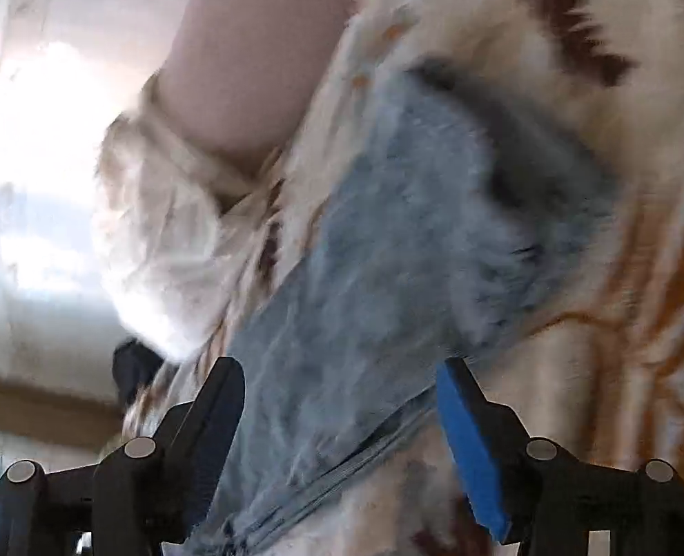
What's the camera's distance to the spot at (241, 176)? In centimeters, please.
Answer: 56.9
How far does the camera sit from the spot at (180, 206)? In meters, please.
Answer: 0.564
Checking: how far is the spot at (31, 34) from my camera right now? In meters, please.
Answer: 0.578
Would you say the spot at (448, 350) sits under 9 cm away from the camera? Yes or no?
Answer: no
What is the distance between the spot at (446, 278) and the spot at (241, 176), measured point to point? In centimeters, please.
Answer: 43.6
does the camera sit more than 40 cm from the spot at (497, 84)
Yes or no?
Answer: no
